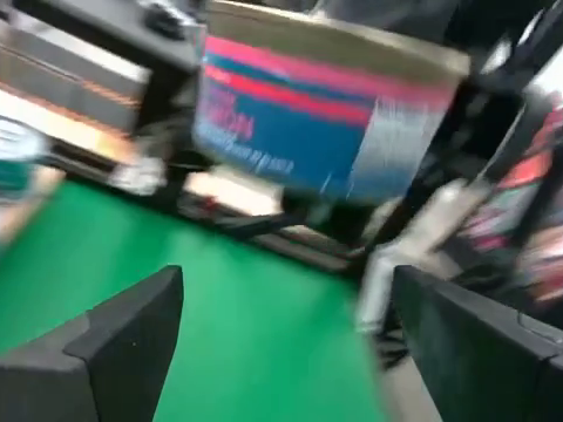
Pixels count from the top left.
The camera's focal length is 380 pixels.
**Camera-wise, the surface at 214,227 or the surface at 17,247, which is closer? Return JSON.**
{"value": "surface at 17,247"}

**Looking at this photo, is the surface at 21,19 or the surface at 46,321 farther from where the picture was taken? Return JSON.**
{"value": "surface at 21,19"}

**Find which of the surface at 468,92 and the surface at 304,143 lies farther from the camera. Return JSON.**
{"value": "surface at 468,92"}

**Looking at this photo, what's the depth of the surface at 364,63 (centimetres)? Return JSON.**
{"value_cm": 10.6}

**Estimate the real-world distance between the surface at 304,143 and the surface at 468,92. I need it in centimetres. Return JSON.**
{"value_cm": 13.2}

